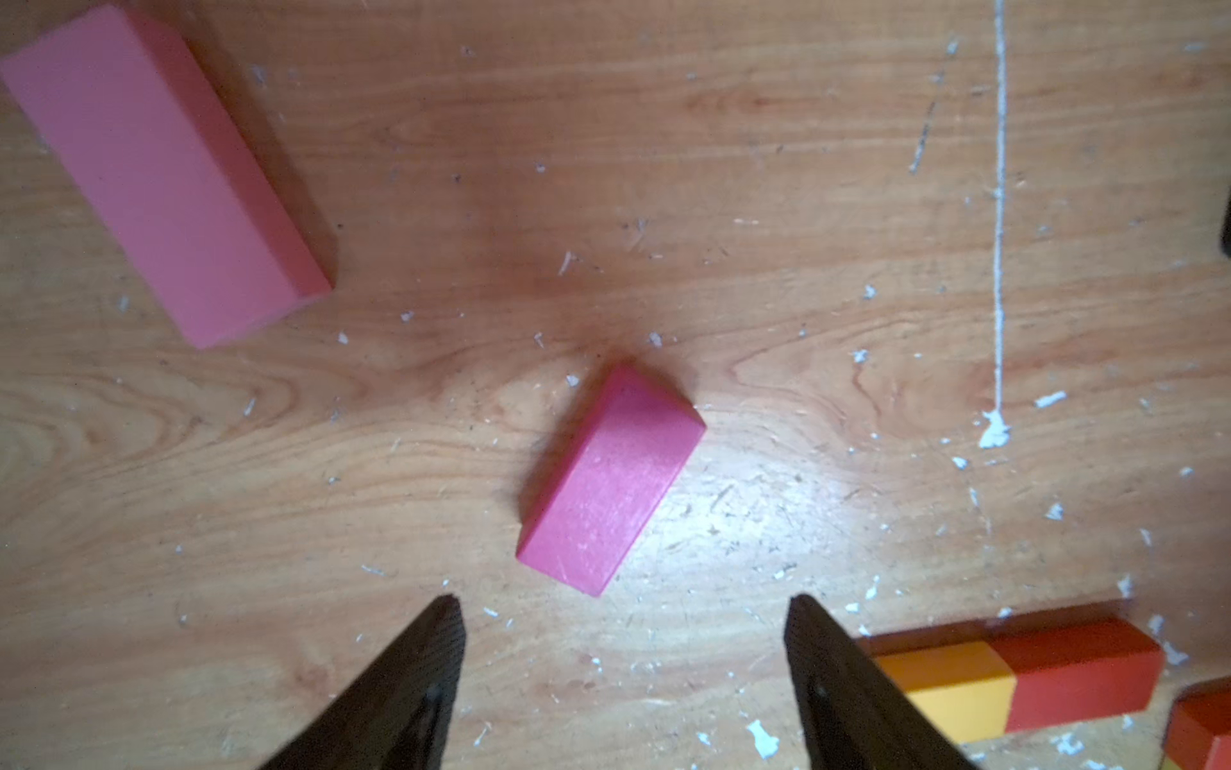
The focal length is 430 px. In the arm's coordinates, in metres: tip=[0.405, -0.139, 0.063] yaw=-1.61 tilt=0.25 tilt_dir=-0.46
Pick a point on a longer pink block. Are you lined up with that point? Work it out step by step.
Longer pink block: at (167, 174)
Spot straight below the gripper: (611, 532)
Offset right in the picture: about -0.097 m
Offset up in the picture: about 0.088 m
Picture right, in the arm's axes = (cos(yaw), sin(yaw)) = (cos(-1.61), sin(-1.61)) = (-0.039, -0.999)
Picture up, in the arm's axes = (-sin(yaw), cos(yaw)) = (0.999, -0.039)
Move = offset right * picture right + offset up * picture up = -0.097 * (-0.039, -0.999) + 0.088 * (0.999, -0.039) = (0.092, 0.093) m
Target = tip + move = (0.405, -0.139) + (0.092, 0.093) = (0.497, -0.046) m
Length of the move = sqrt(0.092^2 + 0.093^2) = 0.131 m
Lined up (within 0.02 m)? 0.131 >= 0.02, so no
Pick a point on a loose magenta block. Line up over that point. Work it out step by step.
Loose magenta block: at (610, 480)
Spot straight below the gripper: (611, 532)
Offset right in the picture: about 0.000 m
Offset up in the picture: about 0.015 m
Picture right, in the arm's axes = (cos(yaw), sin(yaw)) = (cos(-1.61), sin(-1.61)) = (-0.039, -0.999)
Picture up, in the arm's axes = (-sin(yaw), cos(yaw)) = (0.999, -0.039)
Move = offset right * picture right + offset up * picture up = 0.000 * (-0.039, -0.999) + 0.015 * (0.999, -0.039) = (0.015, -0.001) m
Target = tip + move = (0.405, -0.139) + (0.015, -0.001) = (0.420, -0.140) m
Length of the move = sqrt(0.015^2 + (-0.001)^2) = 0.015 m
Lined up before the move (within 0.02 m)? 0.015 < 0.02, so yes
